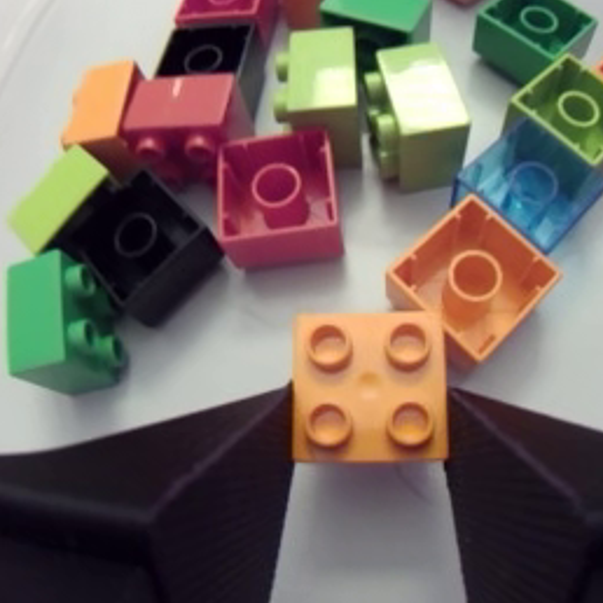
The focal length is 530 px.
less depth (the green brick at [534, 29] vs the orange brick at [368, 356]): the orange brick
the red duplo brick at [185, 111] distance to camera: 5 inches
